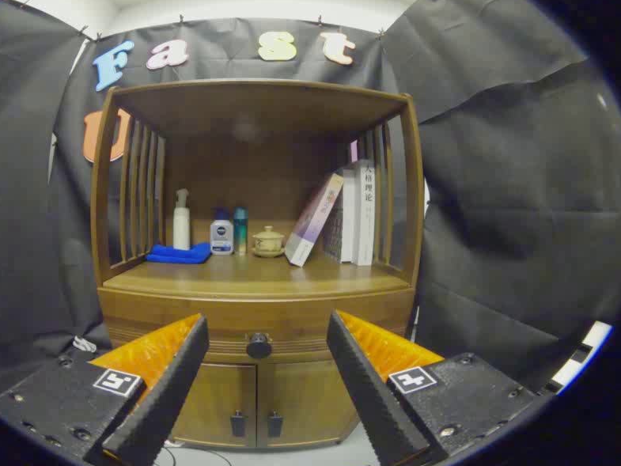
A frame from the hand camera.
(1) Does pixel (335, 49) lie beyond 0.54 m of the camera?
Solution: yep
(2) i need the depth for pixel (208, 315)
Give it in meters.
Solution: about 0.344 m
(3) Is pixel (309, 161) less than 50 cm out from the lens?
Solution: nope
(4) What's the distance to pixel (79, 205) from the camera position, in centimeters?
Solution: about 76.5 cm
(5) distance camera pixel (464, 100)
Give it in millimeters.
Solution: about 705 mm
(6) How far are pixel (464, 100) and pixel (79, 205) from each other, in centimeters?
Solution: about 168.9 cm
